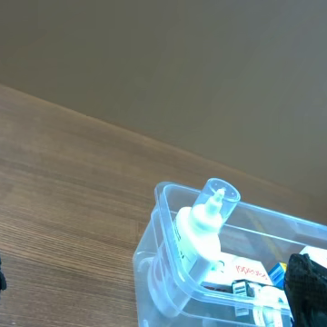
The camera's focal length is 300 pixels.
gripper lateral delta to the container at column 153, row 264 (cm; use signs: + is right) = 0.9
fingertips to the container at column 153, row 264 along approach axis (cm) = 13.0
